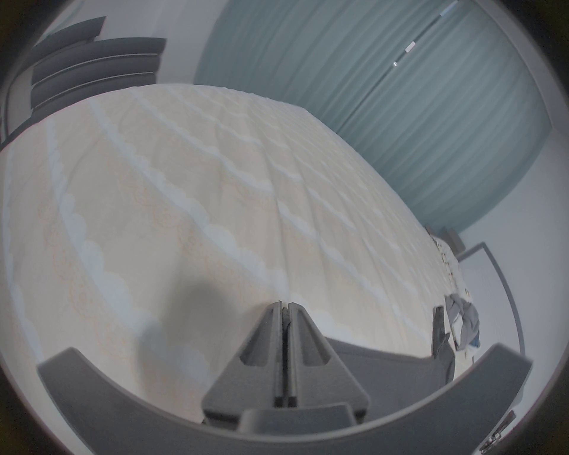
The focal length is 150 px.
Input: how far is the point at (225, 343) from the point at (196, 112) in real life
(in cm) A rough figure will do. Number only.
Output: 32
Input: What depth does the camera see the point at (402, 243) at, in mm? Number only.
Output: 352
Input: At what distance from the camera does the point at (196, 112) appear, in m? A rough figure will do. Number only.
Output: 0.20
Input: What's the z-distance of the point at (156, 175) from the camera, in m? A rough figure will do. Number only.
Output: 0.11
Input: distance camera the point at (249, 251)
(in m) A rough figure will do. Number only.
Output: 0.12
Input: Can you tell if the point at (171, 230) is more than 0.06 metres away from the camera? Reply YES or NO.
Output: YES
